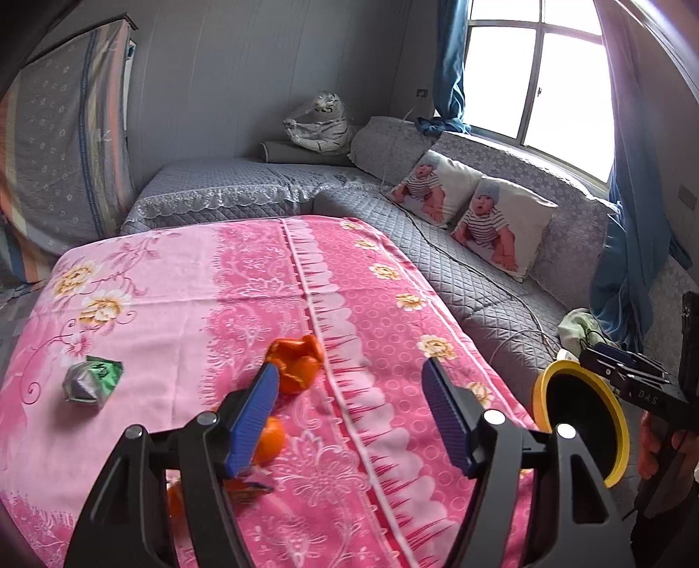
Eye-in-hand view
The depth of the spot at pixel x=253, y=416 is 3.3 inches.
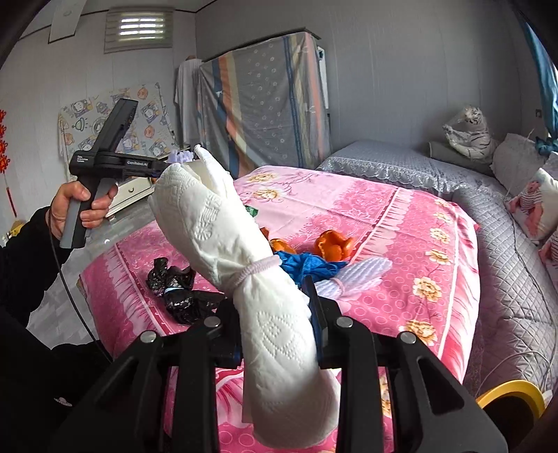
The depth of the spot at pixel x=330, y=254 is 12.9 inches.
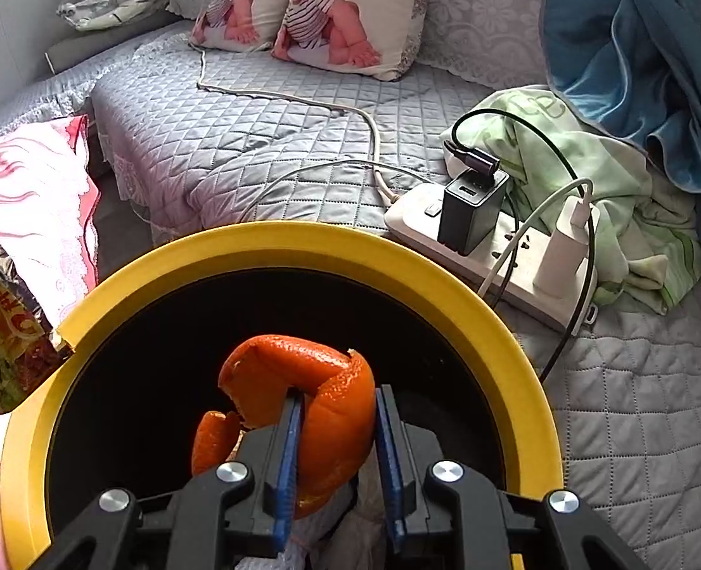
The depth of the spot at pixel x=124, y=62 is 39.7 inches.
